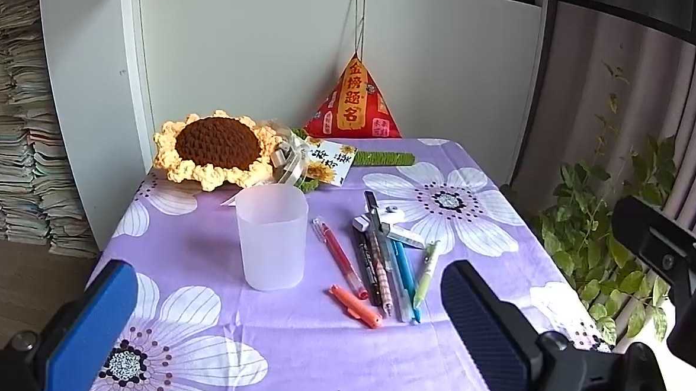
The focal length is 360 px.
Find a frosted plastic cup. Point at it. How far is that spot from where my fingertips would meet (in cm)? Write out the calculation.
Where the fingertips would meet: at (293, 254), depth ≈ 13.1 cm
Frosted plastic cup: at (270, 212), depth ≈ 38.5 cm
Forward = object depth − fingertip depth = 38.5 − 13.1 = 25.4 cm
Right of the fingertips ≈ -2.5 cm
Down from the fingertips ≈ 2.1 cm
Straight-line distance = √(forward² + right² + down²) = √(25.4² + (-2.5)² + 2.1²) = 25.6 cm
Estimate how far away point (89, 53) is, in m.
0.72
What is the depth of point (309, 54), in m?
0.82
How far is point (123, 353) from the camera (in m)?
0.28
